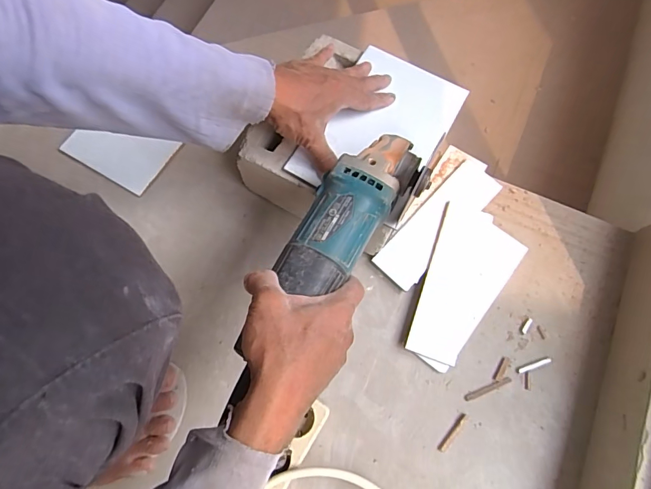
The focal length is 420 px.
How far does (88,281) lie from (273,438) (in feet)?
0.575

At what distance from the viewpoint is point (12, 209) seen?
132 millimetres

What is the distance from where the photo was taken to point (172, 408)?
18.37 inches

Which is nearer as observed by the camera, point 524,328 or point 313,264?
point 313,264

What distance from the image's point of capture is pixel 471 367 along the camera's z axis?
492 millimetres

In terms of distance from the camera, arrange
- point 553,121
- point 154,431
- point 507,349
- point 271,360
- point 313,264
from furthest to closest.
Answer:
point 553,121, point 507,349, point 154,431, point 313,264, point 271,360

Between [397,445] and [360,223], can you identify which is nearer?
[360,223]

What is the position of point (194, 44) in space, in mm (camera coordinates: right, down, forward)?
(-106, -161, 340)

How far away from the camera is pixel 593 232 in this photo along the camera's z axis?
1.804ft

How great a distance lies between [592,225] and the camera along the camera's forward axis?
553 mm

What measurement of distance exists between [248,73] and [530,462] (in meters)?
0.495

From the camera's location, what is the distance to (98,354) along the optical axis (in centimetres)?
13.6

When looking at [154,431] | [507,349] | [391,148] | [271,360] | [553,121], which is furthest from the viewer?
[553,121]

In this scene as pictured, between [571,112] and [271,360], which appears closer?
[271,360]

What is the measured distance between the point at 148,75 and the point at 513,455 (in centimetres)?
51.7

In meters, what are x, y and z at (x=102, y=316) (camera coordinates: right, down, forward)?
(-0.074, 0.024, 0.140)

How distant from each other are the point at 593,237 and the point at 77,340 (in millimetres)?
597

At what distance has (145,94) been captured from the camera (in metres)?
0.332

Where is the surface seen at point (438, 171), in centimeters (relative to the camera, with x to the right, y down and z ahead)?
(15.3, -10.0, 57.4)

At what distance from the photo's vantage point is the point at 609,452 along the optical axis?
1.379 ft

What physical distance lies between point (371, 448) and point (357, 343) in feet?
0.374

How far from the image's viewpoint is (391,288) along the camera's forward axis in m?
0.524

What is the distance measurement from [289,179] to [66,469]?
0.355 meters
